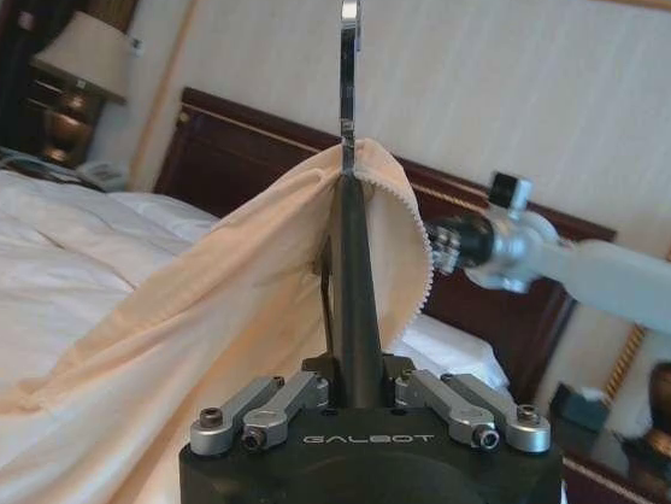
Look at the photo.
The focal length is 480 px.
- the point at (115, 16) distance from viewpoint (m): 2.52
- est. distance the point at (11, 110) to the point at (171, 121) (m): 1.53
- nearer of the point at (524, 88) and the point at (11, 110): point at (524, 88)
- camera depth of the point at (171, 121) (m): 2.33
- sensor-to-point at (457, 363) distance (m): 1.30
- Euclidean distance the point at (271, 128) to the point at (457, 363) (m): 1.29
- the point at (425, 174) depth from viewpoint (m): 1.81
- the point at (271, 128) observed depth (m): 2.07
